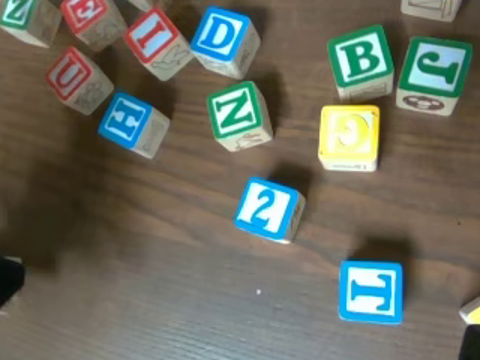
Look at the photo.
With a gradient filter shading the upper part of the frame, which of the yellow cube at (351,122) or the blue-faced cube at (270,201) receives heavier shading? the yellow cube
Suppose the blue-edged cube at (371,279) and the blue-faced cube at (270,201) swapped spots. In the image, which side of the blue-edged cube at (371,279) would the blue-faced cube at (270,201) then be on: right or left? right
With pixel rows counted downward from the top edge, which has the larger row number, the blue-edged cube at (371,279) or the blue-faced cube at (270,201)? the blue-edged cube
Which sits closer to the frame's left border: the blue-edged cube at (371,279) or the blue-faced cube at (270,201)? the blue-faced cube
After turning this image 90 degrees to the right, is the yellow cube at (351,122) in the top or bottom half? bottom
